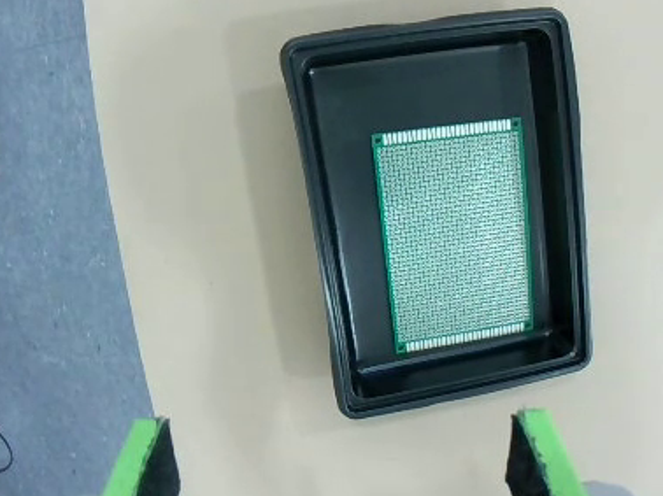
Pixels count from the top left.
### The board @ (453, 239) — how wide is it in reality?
7.7 centimeters

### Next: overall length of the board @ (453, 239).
11.7 centimeters

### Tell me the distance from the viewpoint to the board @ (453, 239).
32.7 centimeters

